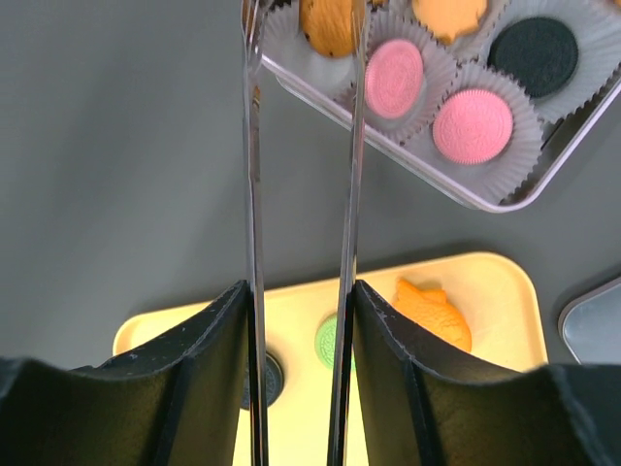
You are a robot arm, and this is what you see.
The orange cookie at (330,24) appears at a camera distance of 22.8cm.
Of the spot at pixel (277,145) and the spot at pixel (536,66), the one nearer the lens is the spot at pixel (536,66).
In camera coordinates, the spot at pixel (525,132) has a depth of 21.4cm.
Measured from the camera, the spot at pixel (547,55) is 21.7cm away.
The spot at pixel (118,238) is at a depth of 29.7cm.
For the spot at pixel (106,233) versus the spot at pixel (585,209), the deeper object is the spot at pixel (106,233).
